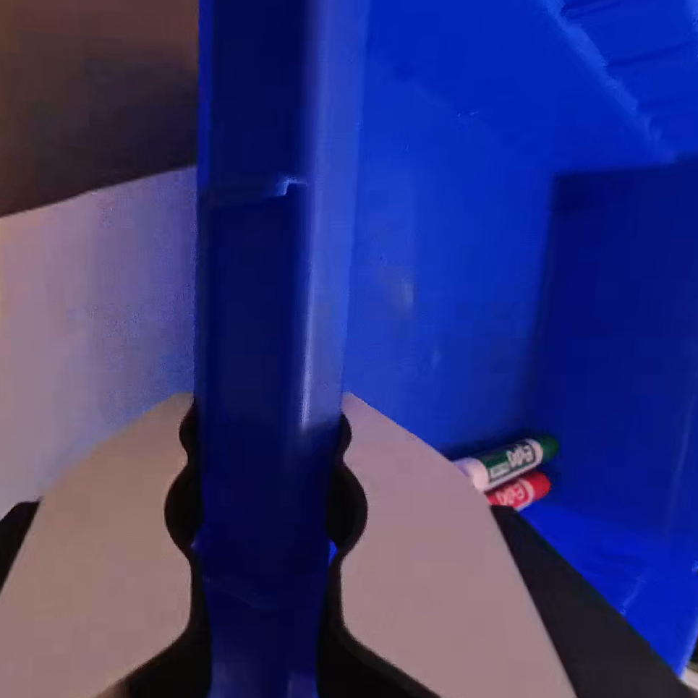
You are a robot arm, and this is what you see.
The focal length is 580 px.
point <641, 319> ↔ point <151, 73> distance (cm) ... 26.7
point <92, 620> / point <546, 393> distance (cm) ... 32.1
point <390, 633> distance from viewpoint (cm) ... 6.9
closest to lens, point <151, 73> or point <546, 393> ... point <151, 73>
